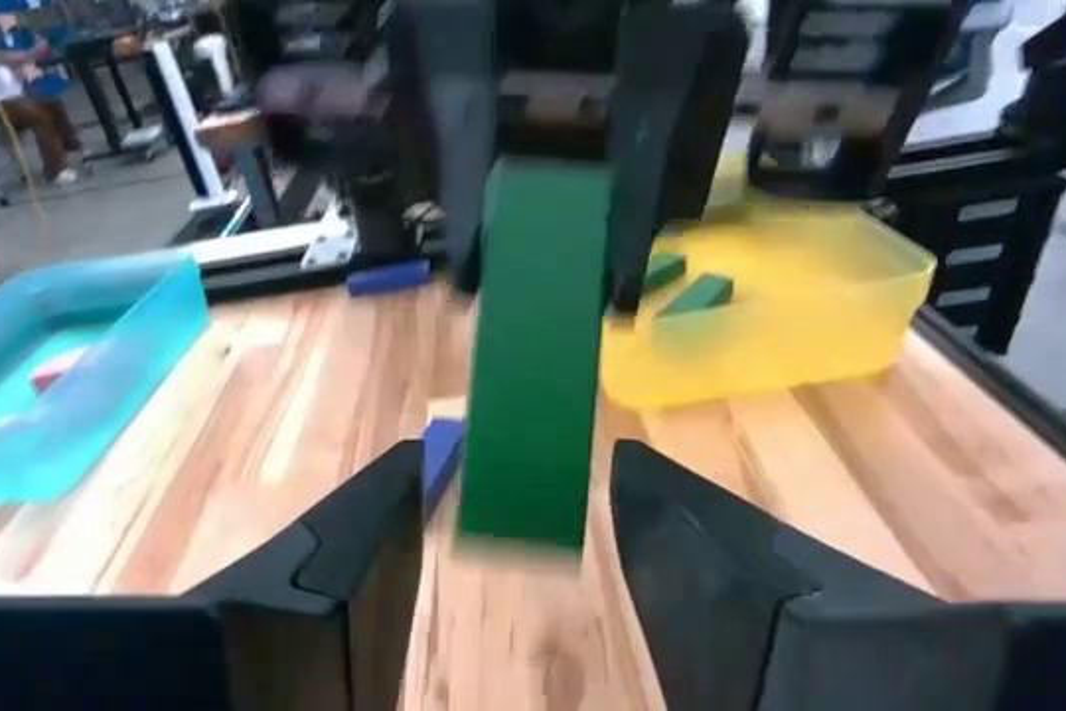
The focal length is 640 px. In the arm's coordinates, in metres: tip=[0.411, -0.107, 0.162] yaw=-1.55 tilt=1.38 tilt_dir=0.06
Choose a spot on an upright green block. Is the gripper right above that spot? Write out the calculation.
Upright green block: pixel (533, 356)
Where the gripper would land: (525, 472)
Gap right in the image ≈ 0.004 m
Gap up in the image ≈ 0.014 m
Image right, in the arm's axes = (cos(yaw), sin(yaw)) = (cos(-1.55), sin(-1.55)) = (0.021, -1.000)
Image up, in the arm's axes = (-sin(yaw), cos(yaw)) = (1.000, 0.021)
Move = gap right × image right + gap up × image up = 0.004 × (0.021, -1.000) + 0.014 × (1.000, 0.021) = (0.014, -0.004) m
Target = tip + move = (0.411, -0.107) + (0.014, -0.004) = (0.425, -0.111) m
Distance to move = √(0.014² + (-0.004)²) = 0.015 m
Lined up (within 0.02 m)? 0.015 < 0.02, so yes
